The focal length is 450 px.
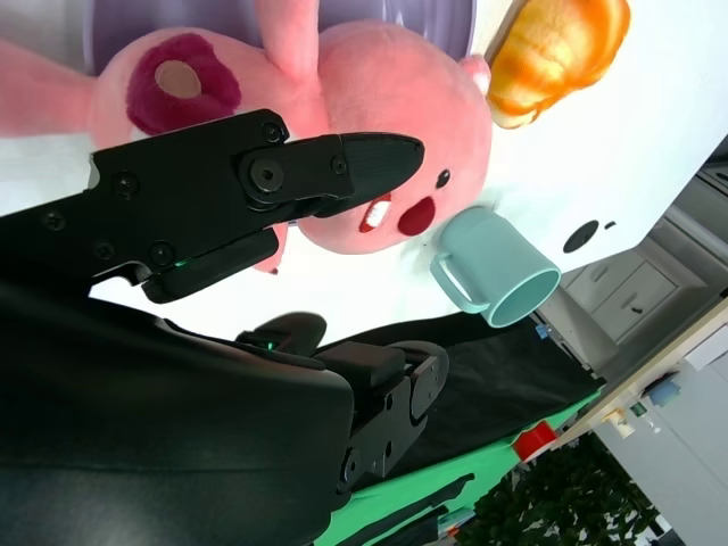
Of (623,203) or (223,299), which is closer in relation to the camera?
(223,299)

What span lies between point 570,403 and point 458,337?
274 mm

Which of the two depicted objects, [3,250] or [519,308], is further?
[519,308]

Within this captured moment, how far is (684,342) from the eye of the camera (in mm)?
1577

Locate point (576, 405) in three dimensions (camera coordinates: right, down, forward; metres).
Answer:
(0.446, 0.277, 0.953)

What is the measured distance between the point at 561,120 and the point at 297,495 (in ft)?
1.311

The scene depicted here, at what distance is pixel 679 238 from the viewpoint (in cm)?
187.1

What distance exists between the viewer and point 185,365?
0.221 ft

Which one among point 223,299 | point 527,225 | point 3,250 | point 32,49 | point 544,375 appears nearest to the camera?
point 3,250

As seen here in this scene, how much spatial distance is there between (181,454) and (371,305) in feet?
1.313

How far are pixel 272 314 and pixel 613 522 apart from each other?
431.9 centimetres

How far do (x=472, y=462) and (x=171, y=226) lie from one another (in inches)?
35.41

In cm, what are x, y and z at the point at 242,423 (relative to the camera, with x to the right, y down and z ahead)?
(-2.0, 2.3, 7.1)

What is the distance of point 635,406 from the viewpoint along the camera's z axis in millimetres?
1980

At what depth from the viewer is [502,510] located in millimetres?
3878

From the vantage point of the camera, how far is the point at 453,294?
0.390 meters

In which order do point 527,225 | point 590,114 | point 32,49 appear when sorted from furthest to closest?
1. point 527,225
2. point 590,114
3. point 32,49

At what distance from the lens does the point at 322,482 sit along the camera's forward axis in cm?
8.5

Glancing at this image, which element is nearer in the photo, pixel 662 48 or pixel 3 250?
pixel 3 250

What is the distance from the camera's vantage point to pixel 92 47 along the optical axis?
0.176m

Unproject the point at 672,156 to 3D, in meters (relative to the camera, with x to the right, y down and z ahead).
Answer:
(0.390, -0.153, 0.566)

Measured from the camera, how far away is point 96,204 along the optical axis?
0.227 feet

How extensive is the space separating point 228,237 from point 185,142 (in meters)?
0.018
